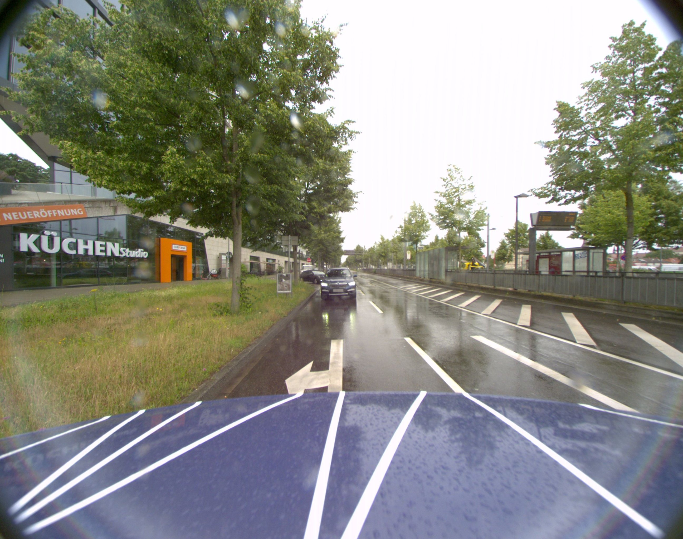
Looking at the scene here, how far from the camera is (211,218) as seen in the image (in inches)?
265

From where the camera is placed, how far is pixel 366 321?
7.51 metres

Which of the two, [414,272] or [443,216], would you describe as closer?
[443,216]

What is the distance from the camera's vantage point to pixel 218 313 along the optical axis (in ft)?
25.0

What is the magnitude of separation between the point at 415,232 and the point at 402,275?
9.05 m

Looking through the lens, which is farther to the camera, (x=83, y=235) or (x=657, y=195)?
(x=657, y=195)

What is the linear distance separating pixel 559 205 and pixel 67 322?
51.6 feet

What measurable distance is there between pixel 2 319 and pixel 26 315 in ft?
1.84

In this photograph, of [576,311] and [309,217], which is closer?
[576,311]

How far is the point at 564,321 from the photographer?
272 inches

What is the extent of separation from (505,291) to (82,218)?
81.9ft

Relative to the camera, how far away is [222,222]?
23.7 ft

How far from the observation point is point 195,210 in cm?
697

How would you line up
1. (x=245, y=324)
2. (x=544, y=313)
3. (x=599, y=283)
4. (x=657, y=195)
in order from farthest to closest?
1. (x=657, y=195)
2. (x=544, y=313)
3. (x=599, y=283)
4. (x=245, y=324)

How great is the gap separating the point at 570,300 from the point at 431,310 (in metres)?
4.70

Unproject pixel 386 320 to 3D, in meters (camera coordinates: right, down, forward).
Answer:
(1.37, 1.54, 7.57)

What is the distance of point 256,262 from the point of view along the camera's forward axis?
44.2 meters

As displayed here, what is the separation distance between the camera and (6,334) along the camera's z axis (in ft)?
16.2

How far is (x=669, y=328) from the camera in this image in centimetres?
550

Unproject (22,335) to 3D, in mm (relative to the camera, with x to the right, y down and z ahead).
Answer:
(-6622, 1301, 4952)

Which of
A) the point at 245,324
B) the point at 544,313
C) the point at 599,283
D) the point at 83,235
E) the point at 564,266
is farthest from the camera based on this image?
the point at 564,266

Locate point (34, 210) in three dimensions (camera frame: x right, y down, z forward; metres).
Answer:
(-16.52, -3.33, 12.86)

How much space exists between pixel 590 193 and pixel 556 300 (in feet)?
12.7
